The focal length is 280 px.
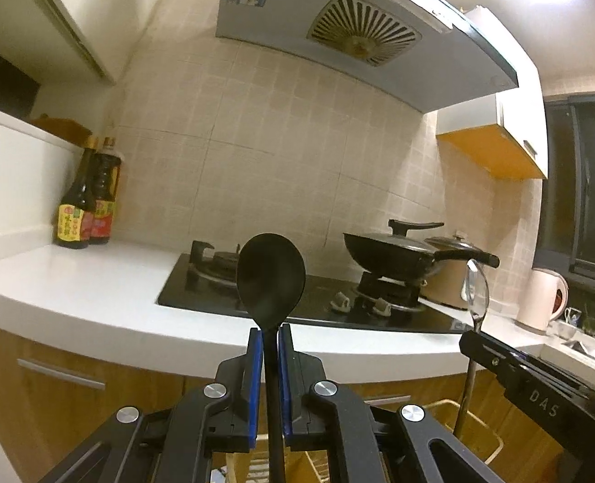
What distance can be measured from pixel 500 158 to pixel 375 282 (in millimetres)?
941

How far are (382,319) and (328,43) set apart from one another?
2.844 feet

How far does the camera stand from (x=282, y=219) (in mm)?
913

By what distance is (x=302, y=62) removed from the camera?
34.24 inches

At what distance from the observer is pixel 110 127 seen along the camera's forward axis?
0.695 m

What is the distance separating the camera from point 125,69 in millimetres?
674

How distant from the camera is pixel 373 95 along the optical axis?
3.186ft

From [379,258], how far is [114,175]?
74.4cm

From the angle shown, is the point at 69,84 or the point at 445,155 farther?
the point at 445,155

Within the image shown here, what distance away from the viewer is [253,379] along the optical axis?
0.275 ft

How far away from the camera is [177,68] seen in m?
0.740

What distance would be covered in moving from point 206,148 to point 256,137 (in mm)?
160

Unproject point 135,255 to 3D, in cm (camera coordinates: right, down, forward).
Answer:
(-38.7, 2.8, 59.3)

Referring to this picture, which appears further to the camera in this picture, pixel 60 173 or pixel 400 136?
pixel 400 136

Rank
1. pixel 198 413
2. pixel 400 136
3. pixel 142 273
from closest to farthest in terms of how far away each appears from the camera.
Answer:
pixel 198 413 → pixel 142 273 → pixel 400 136

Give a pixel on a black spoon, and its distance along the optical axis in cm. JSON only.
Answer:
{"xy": [272, 279], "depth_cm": 12.5}

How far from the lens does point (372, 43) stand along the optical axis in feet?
2.276

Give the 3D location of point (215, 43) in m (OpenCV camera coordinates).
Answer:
(-0.261, -0.700, 0.766)
